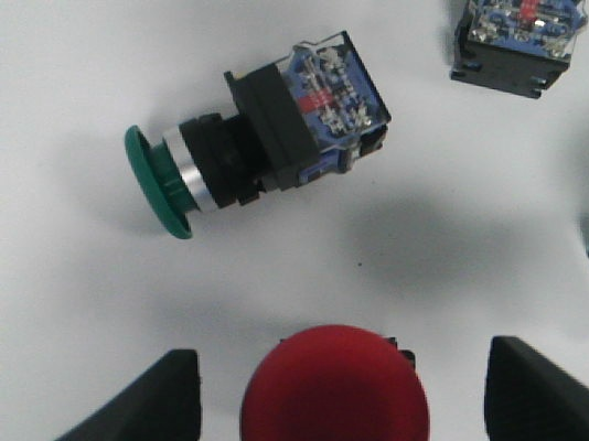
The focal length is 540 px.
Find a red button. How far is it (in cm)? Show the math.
Location: (334, 413)
Endpoints: (241, 424), (428, 424)
Apparent size = 428 − 241 = 187 px
True size ≈ 4.0 cm
Distance = focal length × true size ÷ apparent size = 540 × 4.0 ÷ 187 = 11.6 cm
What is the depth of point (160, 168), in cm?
16.7
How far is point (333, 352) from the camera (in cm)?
11.6
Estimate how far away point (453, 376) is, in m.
0.193
